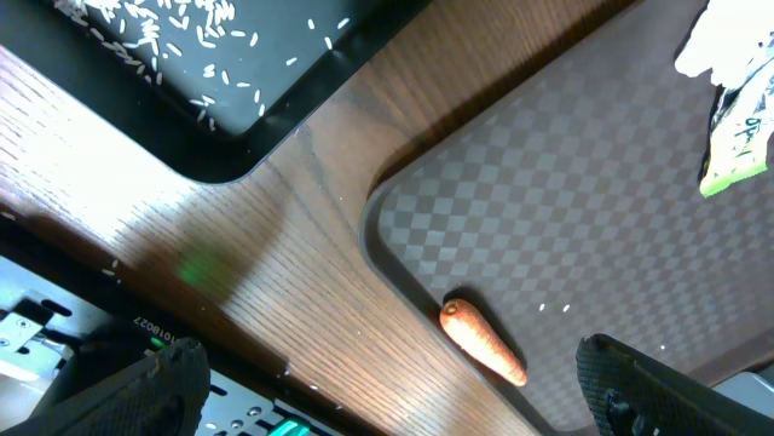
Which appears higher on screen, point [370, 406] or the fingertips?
the fingertips
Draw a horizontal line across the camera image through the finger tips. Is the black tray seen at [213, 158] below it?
no
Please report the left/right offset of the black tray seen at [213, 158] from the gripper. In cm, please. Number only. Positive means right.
-8.8
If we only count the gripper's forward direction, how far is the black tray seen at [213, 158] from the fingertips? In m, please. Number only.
0.119
